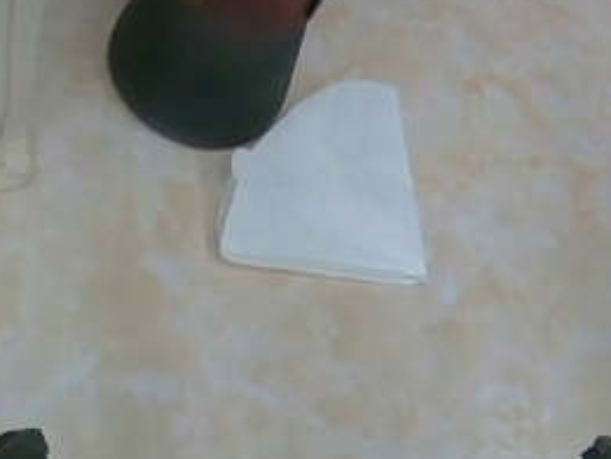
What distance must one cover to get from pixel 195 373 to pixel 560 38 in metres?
0.359

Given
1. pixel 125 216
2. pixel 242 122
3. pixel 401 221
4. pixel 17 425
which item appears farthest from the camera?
pixel 401 221

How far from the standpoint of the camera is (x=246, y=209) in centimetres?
43.7

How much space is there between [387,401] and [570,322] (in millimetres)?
132

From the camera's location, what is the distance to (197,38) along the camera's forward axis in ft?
1.336

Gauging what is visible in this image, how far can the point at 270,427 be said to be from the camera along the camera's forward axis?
40.0 centimetres

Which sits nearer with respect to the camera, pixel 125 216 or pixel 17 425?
pixel 17 425

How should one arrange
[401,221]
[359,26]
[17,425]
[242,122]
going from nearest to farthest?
[17,425]
[242,122]
[401,221]
[359,26]

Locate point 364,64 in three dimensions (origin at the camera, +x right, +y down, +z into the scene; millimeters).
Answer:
(33, -92, 532)

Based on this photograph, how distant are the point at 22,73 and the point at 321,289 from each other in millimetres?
169

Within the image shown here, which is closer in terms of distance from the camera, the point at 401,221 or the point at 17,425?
the point at 17,425

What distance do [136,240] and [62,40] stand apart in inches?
4.33

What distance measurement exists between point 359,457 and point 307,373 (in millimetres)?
45

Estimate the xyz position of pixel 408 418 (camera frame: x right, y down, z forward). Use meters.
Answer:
(0.049, 0.090, 0.431)

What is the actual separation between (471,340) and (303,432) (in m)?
0.112

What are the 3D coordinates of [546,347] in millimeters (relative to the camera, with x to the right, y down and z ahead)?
(129, 64, 487)

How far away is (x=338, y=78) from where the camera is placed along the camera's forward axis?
0.518 meters

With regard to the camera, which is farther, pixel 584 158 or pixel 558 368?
pixel 584 158

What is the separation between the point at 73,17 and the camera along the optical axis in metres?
0.464

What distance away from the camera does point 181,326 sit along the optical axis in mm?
406

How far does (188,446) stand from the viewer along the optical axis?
1.248ft

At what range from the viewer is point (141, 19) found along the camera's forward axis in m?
0.428

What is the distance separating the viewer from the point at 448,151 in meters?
0.525
